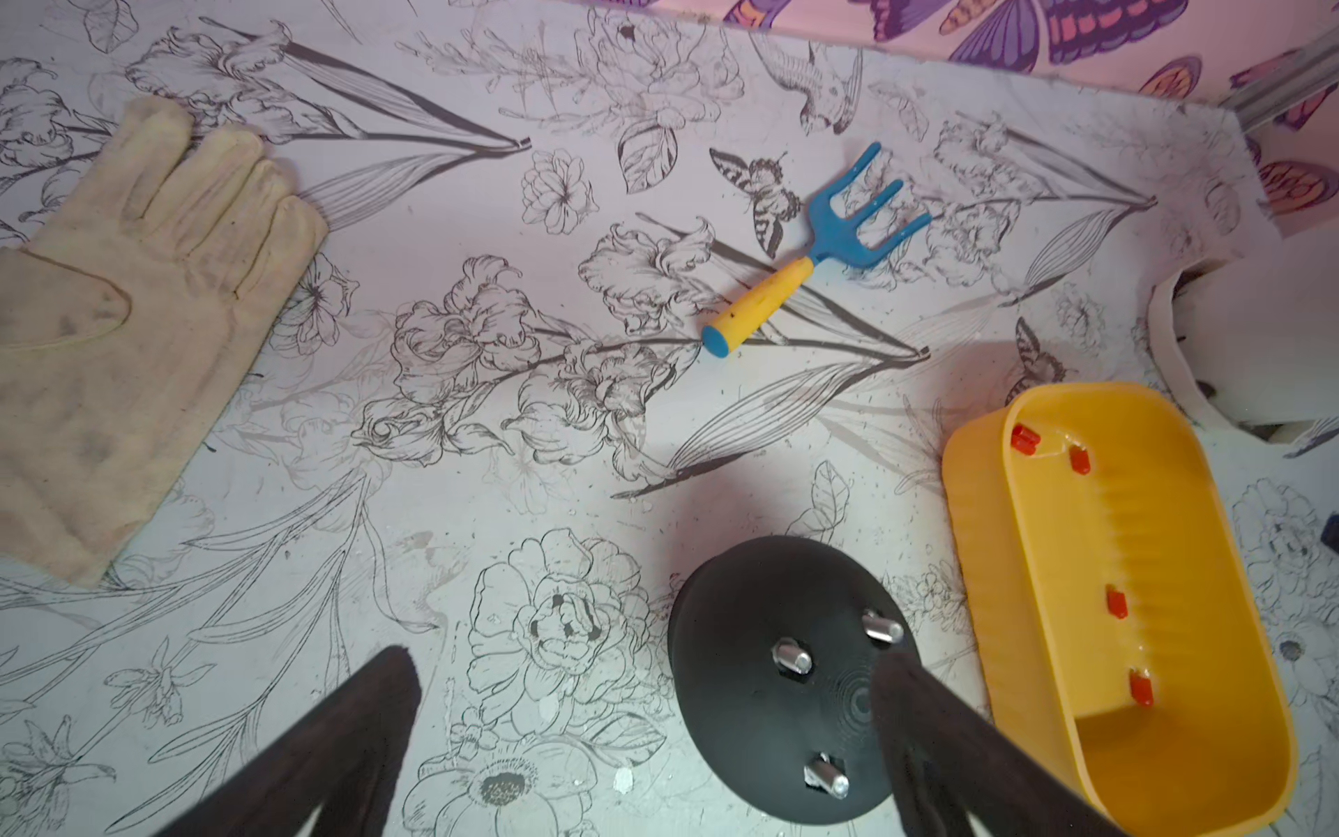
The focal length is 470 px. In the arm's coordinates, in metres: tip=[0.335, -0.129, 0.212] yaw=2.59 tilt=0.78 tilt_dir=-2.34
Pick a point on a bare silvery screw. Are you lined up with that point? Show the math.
Bare silvery screw: at (792, 658)
Spot straight below the gripper: (577, 598)
Error right in the image: about 0.075 m
Error up in the image: about -0.014 m
Image right, in the arm's axes = (cos(yaw), sin(yaw)) = (cos(2.59), sin(2.59)) = (-0.852, 0.524)
Image up, in the arm's axes = (-sin(yaw), cos(yaw)) = (-0.524, -0.852)
Move = error right * image right + error up * image up = 0.075 * (-0.852, 0.524) + (-0.014) * (-0.524, -0.852) = (-0.057, 0.051) m
Goal = tip + move = (0.335, -0.129) + (-0.057, 0.051) = (0.278, -0.078) m
Distance to move = sqrt((-0.057)^2 + 0.051^2) = 0.076 m
Lined up (within 0.02 m)? 0.076 >= 0.02, so no
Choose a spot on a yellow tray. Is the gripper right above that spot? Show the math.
Yellow tray: at (1067, 538)
Spot straight below the gripper: (577, 598)
Error right in the image: about 0.369 m
Error up in the image: about 0.033 m
Image right, in the arm's axes = (cos(yaw), sin(yaw)) = (cos(2.59), sin(2.59)) = (-0.852, 0.524)
Image up, in the arm's axes = (-sin(yaw), cos(yaw)) = (-0.524, -0.852)
Move = error right * image right + error up * image up = 0.369 * (-0.852, 0.524) + 0.033 * (-0.524, -0.852) = (-0.332, 0.165) m
Goal = tip + move = (0.335, -0.129) + (-0.332, 0.165) = (0.003, 0.036) m
Distance to move = sqrt((-0.332)^2 + 0.165^2) = 0.371 m
Lined up (within 0.02 m)? 0.371 >= 0.02, so no
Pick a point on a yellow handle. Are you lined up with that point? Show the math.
Yellow handle: at (755, 306)
Spot straight below the gripper: (577, 598)
Error right in the image: about 0.114 m
Error up in the image: about 0.178 m
Image right, in the arm's axes = (cos(yaw), sin(yaw)) = (cos(2.59), sin(2.59)) = (-0.852, 0.524)
Image up, in the arm's axes = (-sin(yaw), cos(yaw)) = (-0.524, -0.852)
Move = error right * image right + error up * image up = 0.114 * (-0.852, 0.524) + 0.178 * (-0.524, -0.852) = (-0.190, -0.092) m
Goal = tip + move = (0.335, -0.129) + (-0.190, -0.092) = (0.145, -0.221) m
Distance to move = sqrt((-0.190)^2 + (-0.092)^2) = 0.211 m
Lined up (within 0.02 m)? 0.211 >= 0.02, so no
